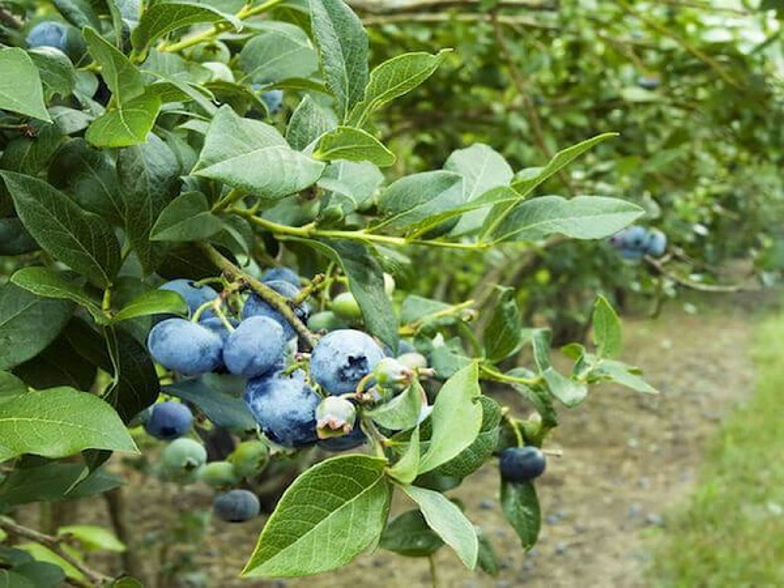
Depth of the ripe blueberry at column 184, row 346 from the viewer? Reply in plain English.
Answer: I'd say 32.4 cm.
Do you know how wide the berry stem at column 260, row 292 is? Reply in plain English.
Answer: Close to 0.3 cm.
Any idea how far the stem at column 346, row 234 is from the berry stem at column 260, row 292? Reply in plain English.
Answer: roughly 3.6 cm
